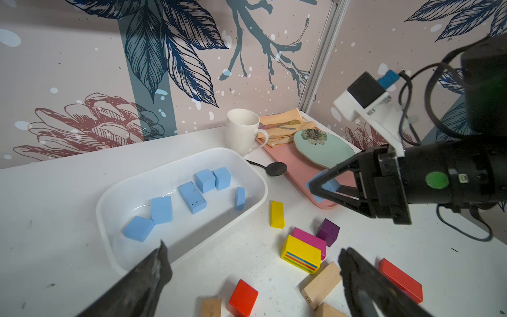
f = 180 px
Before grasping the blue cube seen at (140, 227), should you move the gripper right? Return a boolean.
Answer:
false
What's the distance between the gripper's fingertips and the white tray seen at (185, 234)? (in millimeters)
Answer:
248 mm
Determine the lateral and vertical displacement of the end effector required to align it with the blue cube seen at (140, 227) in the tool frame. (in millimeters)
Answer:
left: 178 mm, down: 135 mm
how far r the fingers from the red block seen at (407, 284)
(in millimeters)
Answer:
355 mm
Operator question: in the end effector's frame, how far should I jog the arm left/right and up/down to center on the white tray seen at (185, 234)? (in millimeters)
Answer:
left: 113 mm, down: 162 mm
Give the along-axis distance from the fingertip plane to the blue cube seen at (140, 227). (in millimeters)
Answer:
141 mm
